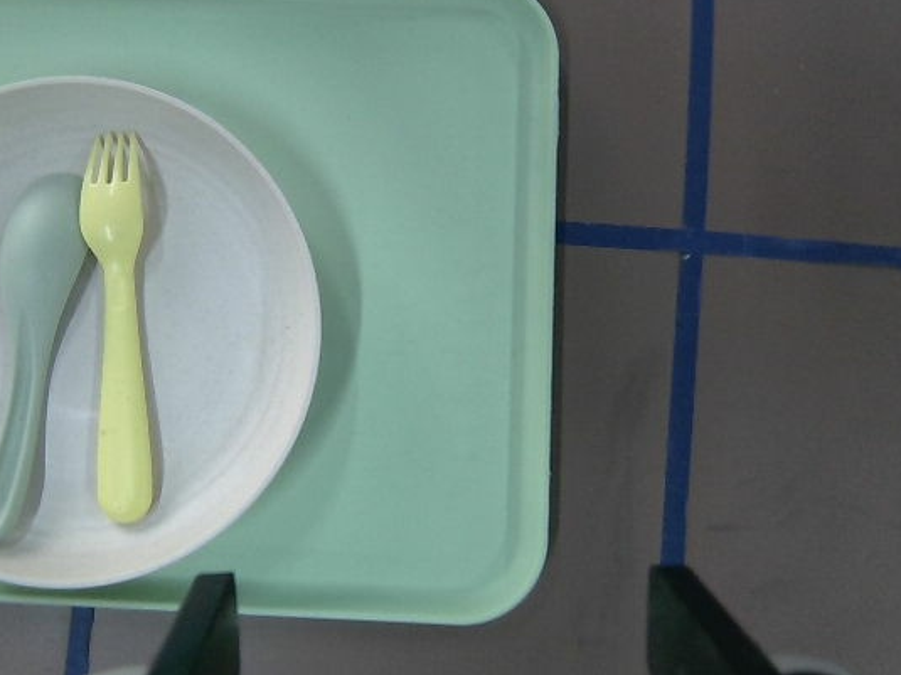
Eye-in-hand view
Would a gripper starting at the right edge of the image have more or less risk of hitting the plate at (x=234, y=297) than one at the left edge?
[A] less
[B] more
[A]

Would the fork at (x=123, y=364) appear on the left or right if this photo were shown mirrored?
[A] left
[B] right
[B]

